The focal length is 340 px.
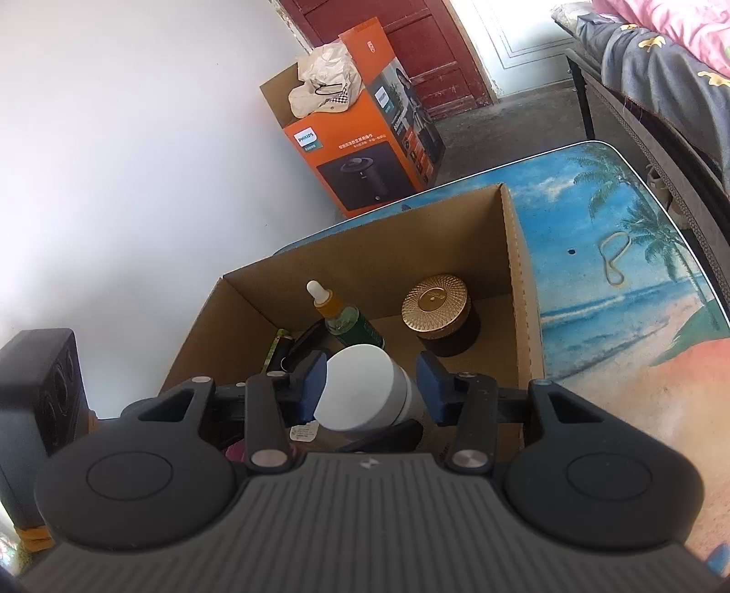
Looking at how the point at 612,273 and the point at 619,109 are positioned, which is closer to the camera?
the point at 612,273

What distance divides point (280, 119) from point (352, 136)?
0.32 meters

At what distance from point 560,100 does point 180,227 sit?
1.81m

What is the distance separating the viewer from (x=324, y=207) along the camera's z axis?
61.55 inches

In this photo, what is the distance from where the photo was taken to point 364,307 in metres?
0.35

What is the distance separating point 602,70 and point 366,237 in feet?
1.96

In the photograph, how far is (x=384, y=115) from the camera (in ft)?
3.72

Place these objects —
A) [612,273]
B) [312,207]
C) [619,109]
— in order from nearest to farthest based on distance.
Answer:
[612,273] < [619,109] < [312,207]

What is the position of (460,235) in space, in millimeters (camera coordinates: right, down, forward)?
(69, -34, 255)

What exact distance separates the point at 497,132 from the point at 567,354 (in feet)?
5.01

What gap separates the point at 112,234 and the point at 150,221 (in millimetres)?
134

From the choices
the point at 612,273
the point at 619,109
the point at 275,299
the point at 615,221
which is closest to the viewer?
the point at 612,273

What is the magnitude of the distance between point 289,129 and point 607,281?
51.53 inches

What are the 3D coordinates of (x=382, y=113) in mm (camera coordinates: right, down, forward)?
(40, -596, 1119)

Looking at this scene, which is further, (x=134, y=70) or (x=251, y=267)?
(x=134, y=70)

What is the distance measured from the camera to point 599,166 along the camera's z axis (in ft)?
1.09

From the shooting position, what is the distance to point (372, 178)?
1.36m

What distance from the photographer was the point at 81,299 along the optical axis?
64.8 cm

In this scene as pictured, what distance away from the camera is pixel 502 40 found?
1391 millimetres

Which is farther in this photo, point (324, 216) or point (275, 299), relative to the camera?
point (324, 216)

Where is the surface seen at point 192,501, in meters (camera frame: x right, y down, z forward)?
(-0.029, 0.036, 0.041)

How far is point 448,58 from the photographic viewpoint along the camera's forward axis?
5.081ft

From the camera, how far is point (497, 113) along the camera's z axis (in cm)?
158.7
